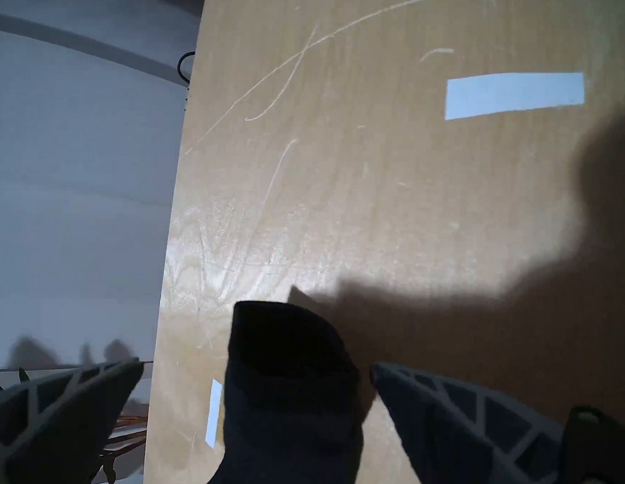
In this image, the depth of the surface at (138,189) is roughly 133 centimeters.
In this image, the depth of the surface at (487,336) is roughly 11 centimeters.
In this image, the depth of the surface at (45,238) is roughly 123 centimeters.
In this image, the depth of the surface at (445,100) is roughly 12 centimeters.
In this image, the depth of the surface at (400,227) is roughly 13 centimeters.
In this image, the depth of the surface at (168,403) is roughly 24 centimeters.
